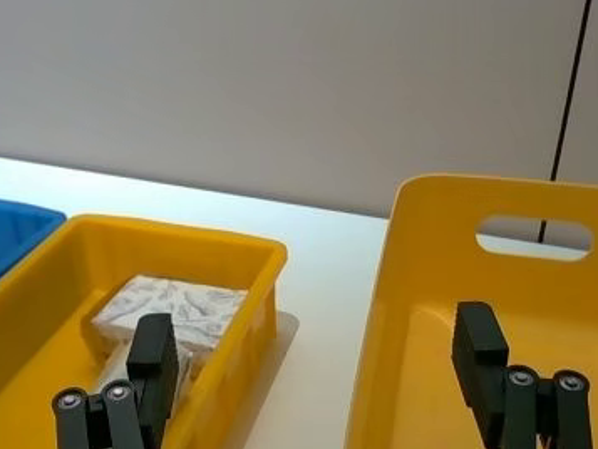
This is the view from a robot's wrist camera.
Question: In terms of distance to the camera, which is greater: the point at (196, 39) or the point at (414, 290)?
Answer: the point at (196, 39)

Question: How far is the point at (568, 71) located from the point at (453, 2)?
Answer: 10.1cm

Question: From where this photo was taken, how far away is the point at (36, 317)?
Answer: 45.6cm

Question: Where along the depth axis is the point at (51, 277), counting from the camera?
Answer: 46.8cm

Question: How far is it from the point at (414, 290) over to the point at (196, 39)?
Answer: 29.7cm

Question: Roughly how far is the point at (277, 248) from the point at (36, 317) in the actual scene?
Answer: 17.6cm

